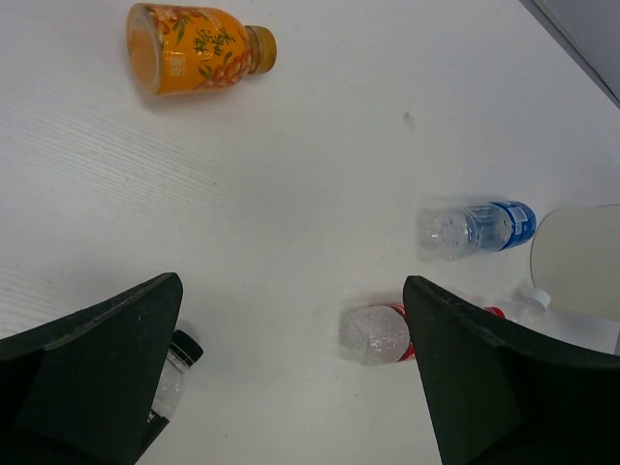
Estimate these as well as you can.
(1) Should I advise someone starting from the blue-labelled bottle at pixel <480, 228> to search to the right in the image for the red-labelled bottle at pixel <378, 334>?
Solution: no
(2) If you scatter-plot the objects' pixel coordinates on matplotlib's default y-up axes without inverting them, which of the blue-labelled bottle at pixel <480, 228> or the red-labelled bottle at pixel <378, 334> is plotted lower?
Solution: the blue-labelled bottle
(3) In a top-to-bottom list of what's in the photo, would the blue-labelled bottle at pixel <480, 228> be placed ahead of the red-labelled bottle at pixel <378, 334>?
Solution: yes
(4) If the black-capped bottle at pixel <175, 372> switched sides relative to the gripper, would it end up on the camera's left?
Solution: no
(5) If I add a logo on one half, which half makes it overlap the orange bottle at pixel <195, 49>, right or left?
Solution: left
(6) Splitting the image down the middle, would the left piece hold less or more of the black-capped bottle at pixel <175, 372> than the right piece?
Solution: more
